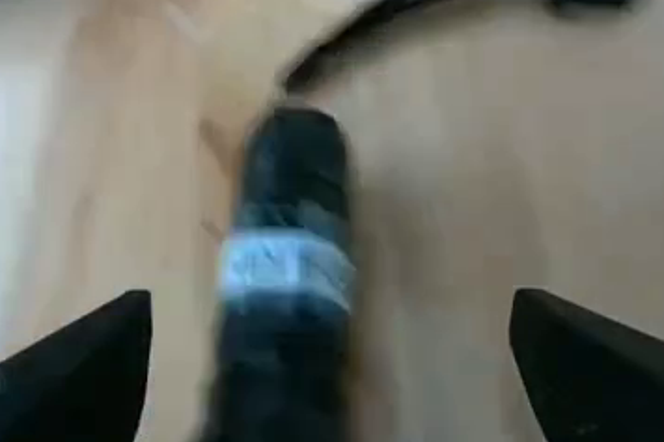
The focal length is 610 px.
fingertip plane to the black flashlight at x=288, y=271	14 mm
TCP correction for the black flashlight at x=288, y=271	left by 8 mm, up by 2 mm
